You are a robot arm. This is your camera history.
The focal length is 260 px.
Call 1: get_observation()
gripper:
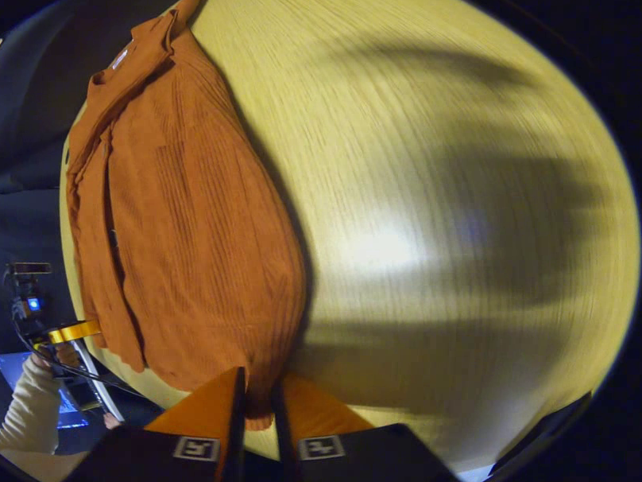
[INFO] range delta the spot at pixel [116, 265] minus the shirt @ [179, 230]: 4.8 cm
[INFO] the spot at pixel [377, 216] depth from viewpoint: 10.4 cm
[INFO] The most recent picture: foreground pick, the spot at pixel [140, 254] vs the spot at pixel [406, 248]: the spot at pixel [406, 248]
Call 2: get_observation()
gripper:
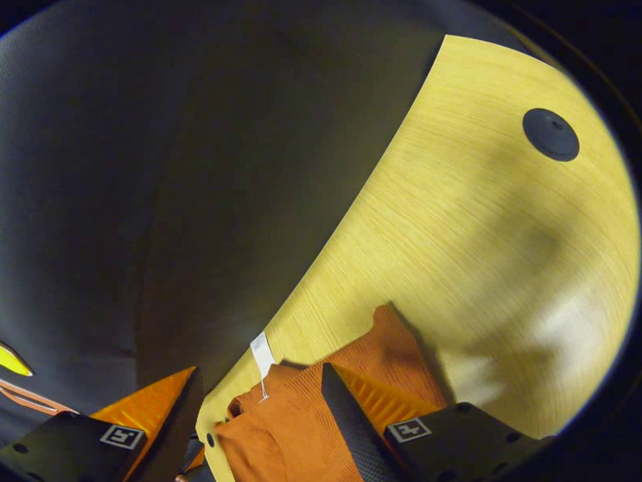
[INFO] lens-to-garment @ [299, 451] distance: 21.5 cm
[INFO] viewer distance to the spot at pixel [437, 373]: 17.2 cm
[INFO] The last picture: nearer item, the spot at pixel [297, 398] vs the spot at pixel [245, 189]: the spot at pixel [245, 189]
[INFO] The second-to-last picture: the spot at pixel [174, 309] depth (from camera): 16.3 cm
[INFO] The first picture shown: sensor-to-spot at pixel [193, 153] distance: 14.3 cm
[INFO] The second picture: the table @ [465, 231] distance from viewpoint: 19.4 cm
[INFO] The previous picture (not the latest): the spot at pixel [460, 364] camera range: 8.9 cm
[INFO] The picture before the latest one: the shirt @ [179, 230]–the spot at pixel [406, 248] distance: 13.9 cm
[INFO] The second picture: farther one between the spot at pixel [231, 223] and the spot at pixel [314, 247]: the spot at pixel [314, 247]
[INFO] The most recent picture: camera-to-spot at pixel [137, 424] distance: 5.5 cm
